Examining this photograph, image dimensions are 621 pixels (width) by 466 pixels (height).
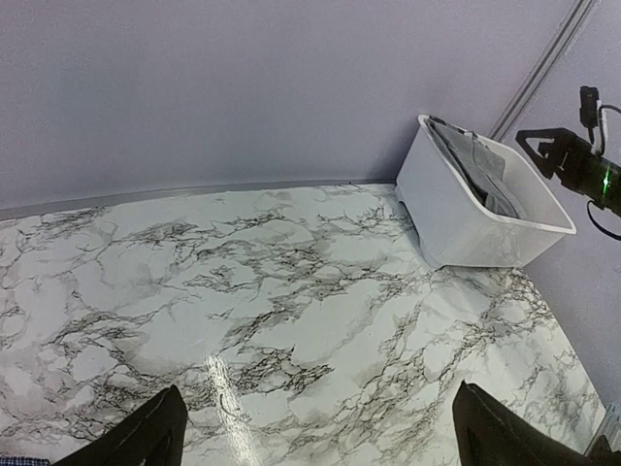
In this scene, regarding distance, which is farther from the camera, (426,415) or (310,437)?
(426,415)

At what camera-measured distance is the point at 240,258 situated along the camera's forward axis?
453mm

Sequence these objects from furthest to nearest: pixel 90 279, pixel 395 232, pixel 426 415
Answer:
pixel 395 232
pixel 426 415
pixel 90 279

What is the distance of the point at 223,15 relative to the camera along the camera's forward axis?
32.2cm

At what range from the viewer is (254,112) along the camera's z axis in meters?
0.456

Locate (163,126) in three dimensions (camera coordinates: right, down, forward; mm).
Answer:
(-216, -159, 409)

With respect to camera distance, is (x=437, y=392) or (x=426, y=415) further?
(x=437, y=392)

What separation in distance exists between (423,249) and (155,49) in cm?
52.8

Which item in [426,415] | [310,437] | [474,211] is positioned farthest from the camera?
[474,211]

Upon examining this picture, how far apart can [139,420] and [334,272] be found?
428 millimetres

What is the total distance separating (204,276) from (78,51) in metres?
0.334

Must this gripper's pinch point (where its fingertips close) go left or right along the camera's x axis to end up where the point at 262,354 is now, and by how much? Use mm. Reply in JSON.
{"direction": "left", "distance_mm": 66}

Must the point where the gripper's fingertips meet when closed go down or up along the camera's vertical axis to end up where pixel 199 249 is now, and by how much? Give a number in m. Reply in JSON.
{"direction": "up", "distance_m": 0.040}

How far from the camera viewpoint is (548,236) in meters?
0.512

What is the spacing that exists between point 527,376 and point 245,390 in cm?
48.3

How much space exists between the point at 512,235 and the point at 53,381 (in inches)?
26.72

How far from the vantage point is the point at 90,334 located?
0.312 m

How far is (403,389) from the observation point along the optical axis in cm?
39.6

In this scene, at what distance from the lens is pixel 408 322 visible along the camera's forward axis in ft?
1.550

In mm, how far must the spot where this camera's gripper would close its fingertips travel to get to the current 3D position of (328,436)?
293

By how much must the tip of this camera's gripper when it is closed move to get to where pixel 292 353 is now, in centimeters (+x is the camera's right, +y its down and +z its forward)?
(-3.1, 8.8, 29.3)

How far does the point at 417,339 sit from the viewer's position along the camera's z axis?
45.7cm

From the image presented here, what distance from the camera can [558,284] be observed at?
2.053 feet

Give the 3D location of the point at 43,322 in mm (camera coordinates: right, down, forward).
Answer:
(-333, 101, 293)

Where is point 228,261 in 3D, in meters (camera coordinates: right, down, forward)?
(-0.122, 0.031, 0.444)

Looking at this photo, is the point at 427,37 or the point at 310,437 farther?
the point at 427,37

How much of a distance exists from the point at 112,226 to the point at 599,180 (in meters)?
0.655
